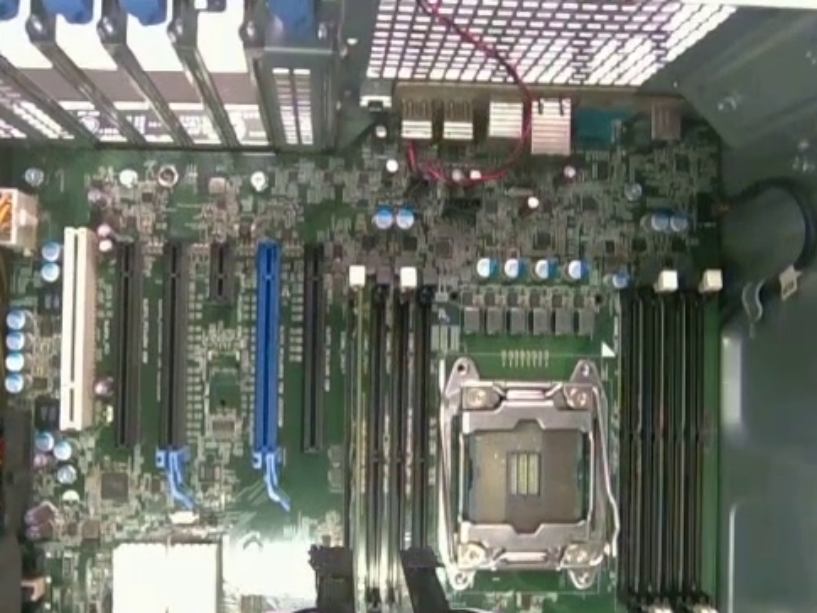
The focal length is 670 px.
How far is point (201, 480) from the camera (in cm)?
29.8
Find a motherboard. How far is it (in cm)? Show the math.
Pixel: (279, 355)
Edges: (38, 432), (716, 395)
Size in pixels = √((716 − 38)² + (432 − 395)²) = 679 px
Actual size ≈ 30.9 cm
Distance from the camera = focal length × actual size / size in pixels = 670 × 30.9 / 679 = 30.5 cm
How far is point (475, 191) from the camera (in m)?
0.304
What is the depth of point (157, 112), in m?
0.255
